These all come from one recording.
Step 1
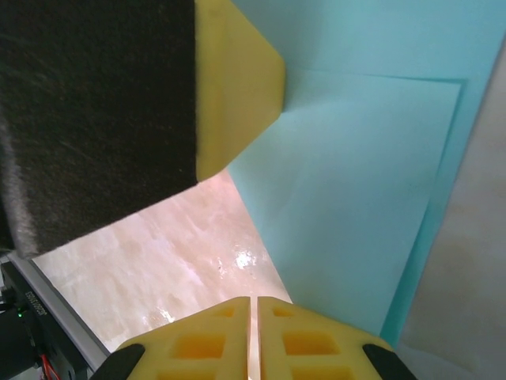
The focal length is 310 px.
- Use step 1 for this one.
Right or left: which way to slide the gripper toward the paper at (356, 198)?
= right
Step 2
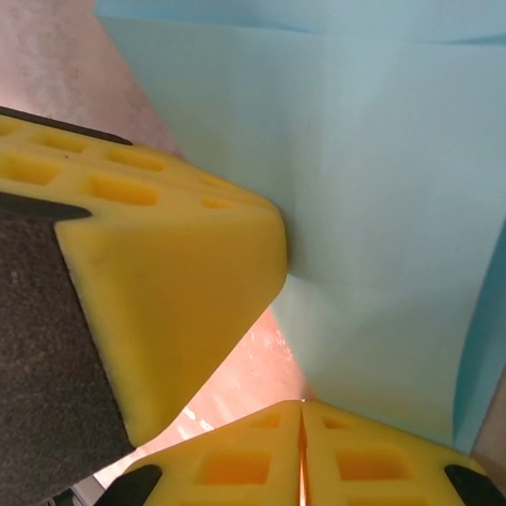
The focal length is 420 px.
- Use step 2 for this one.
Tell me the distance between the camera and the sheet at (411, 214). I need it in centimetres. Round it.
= 6
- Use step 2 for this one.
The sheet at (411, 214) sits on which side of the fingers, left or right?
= right
